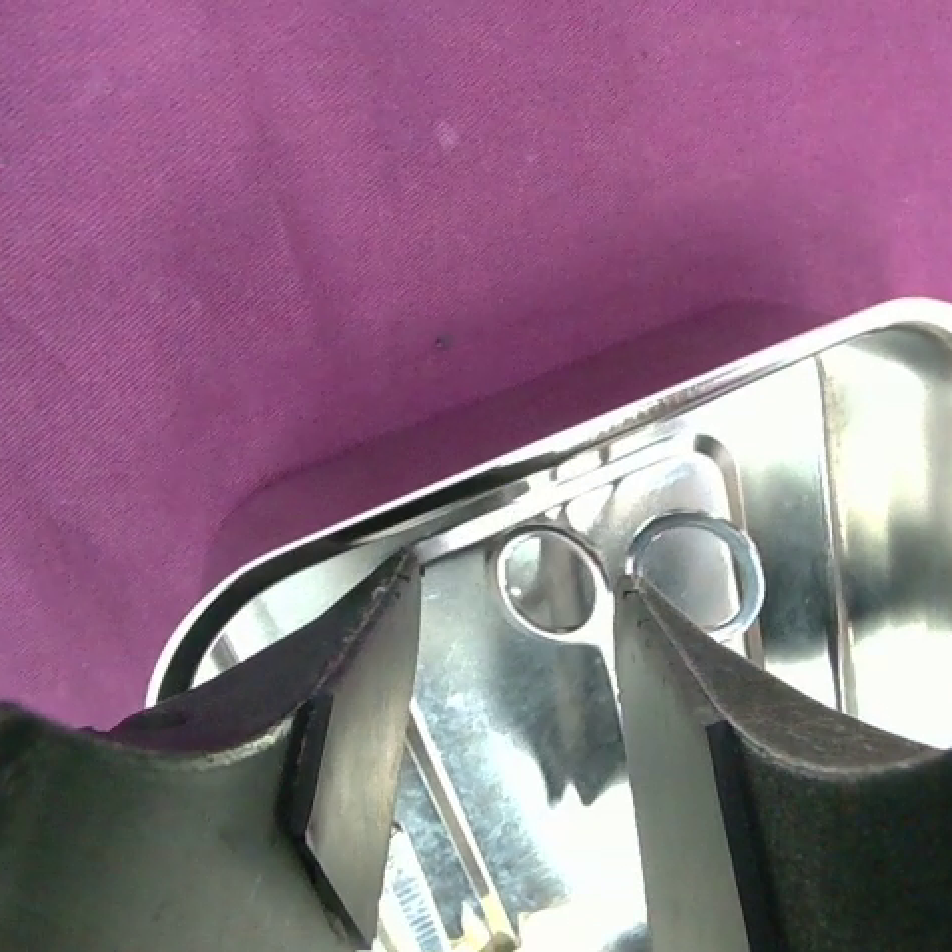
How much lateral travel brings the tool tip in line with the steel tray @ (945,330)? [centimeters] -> Roughly 7.4 centimeters to the right.
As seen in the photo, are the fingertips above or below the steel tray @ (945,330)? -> In the photo, the fingertips are below the steel tray @ (945,330).
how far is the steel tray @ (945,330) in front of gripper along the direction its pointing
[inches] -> The steel tray @ (945,330) is 1.0 inches ahead.
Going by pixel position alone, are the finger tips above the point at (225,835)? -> Yes.
